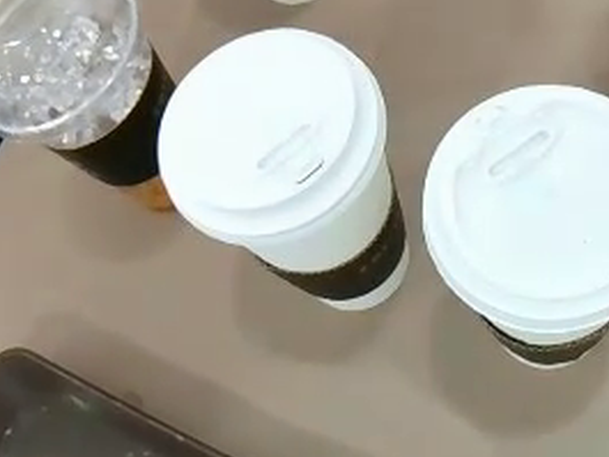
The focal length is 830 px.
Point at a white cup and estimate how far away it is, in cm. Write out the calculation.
Location: (274, 164)
Endpoints: (171, 193), (385, 158)
Span in pixels = √((385 - 171)² + (193 - 158)²) = 217 px
Real span ≈ 8.2 cm
Distance = focal length · real span / span in pixels = 830 · 8.2 / 217 = 31.4 cm
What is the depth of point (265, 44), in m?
0.314
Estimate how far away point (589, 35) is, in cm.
47.5
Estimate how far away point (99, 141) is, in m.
0.384
